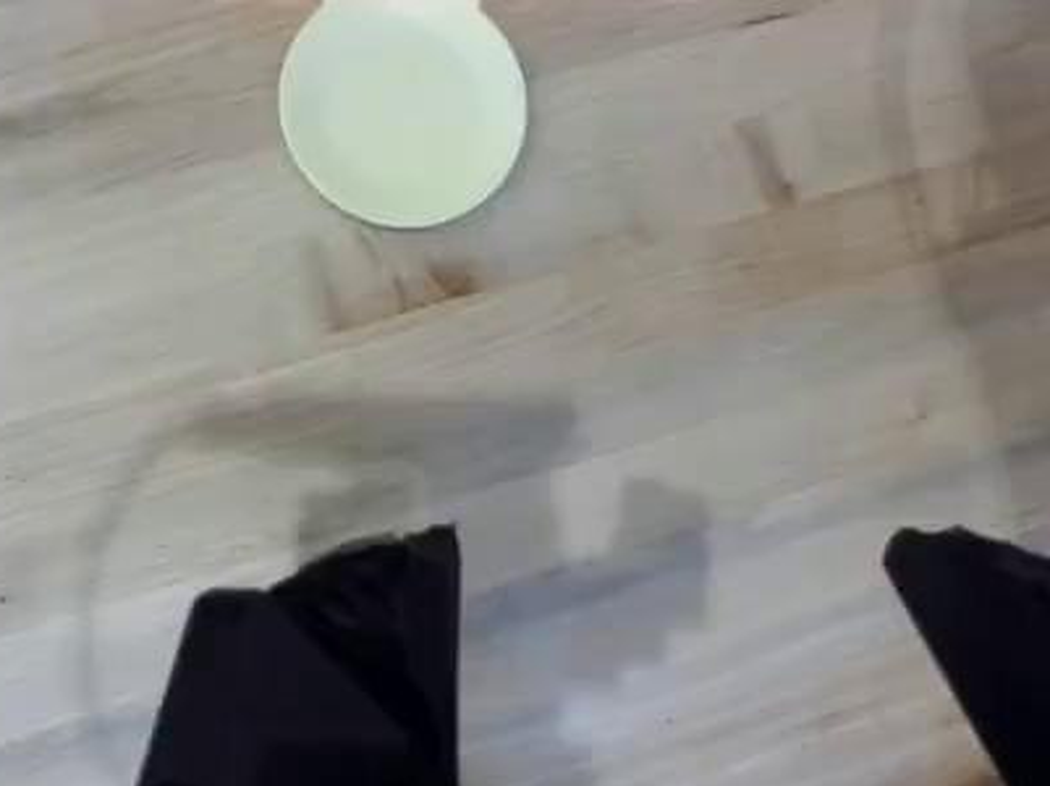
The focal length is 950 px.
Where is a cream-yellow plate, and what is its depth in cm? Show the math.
Position in the image: (404, 113)
Opposite edges: (281, 113), (525, 113)
Size in pixels = 525 - 281 = 244 px
Physical size: about 11.3 cm
Distance = focal length * physical size / size in pixels = 950 * 11.3 / 244 = 44.0 cm
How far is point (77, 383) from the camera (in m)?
0.44
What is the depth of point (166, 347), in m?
0.44
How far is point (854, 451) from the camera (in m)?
0.47
